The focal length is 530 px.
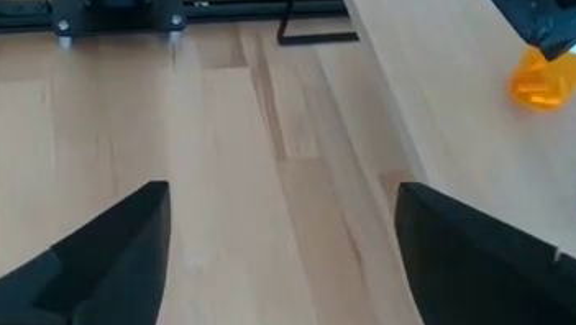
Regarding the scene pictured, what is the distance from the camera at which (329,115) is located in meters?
0.53

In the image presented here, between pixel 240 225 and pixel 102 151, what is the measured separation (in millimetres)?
135

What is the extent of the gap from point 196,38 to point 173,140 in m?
0.12

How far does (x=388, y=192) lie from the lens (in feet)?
1.65

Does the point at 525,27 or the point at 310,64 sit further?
the point at 310,64

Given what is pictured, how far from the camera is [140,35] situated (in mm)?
511

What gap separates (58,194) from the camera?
42.0 cm

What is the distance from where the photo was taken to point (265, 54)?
0.54m

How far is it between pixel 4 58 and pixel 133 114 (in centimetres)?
13.3

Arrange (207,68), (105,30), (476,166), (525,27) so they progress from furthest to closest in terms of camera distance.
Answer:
(207,68), (105,30), (476,166), (525,27)

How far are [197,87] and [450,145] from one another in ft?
0.81

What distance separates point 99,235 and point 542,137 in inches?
14.36

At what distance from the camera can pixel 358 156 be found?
20.21 inches

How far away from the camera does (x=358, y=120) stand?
0.53m

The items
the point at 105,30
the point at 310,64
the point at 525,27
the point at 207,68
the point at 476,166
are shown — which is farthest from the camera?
the point at 310,64

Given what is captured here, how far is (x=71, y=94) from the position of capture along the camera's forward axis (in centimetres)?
46.3

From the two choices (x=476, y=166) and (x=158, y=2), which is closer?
(x=476, y=166)

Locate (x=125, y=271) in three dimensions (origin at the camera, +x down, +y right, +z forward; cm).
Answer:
(1.6, -2.4, 7.6)

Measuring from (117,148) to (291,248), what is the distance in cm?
17.3

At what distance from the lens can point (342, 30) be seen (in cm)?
58.2

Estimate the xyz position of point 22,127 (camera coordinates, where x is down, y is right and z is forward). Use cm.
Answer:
(-3.0, -23.1, 43.6)

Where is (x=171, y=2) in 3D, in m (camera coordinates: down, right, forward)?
(-0.158, -0.115, 0.503)
